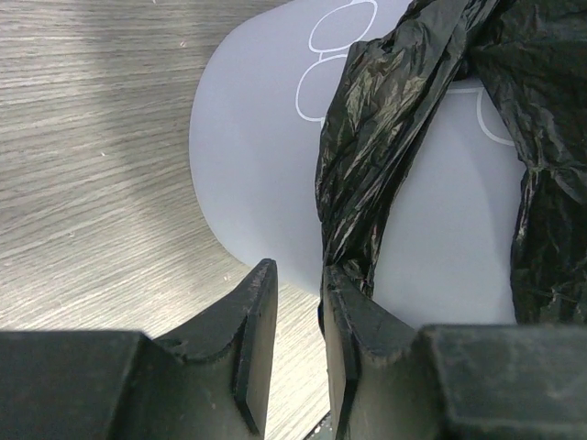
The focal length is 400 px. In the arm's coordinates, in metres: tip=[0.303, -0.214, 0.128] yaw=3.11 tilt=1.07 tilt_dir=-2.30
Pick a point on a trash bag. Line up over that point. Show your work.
Trash bag: pixel (581, 63)
Going straight down, the gripper lands at: (145, 236)
Error right in the picture ≈ 0.007 m
Error up in the picture ≈ 0.062 m
Picture right, in the arm's axes = (cos(yaw), sin(yaw)) = (cos(3.11), sin(3.11)) = (-1.000, 0.032)
Picture up, in the arm's axes = (-sin(yaw), cos(yaw)) = (-0.032, -1.000)
Move = error right × picture right + error up × picture up = 0.007 × (-1.000, 0.032) + 0.062 × (-0.032, -1.000) = (-0.009, -0.062) m
Target = tip + move = (0.303, -0.214) + (-0.009, -0.062) = (0.294, -0.276) m
Distance to move = √((-0.009)² + (-0.062)²) = 0.063 m
Lined up before the move (within 0.02 m)? 0.063 ≥ 0.02, so no
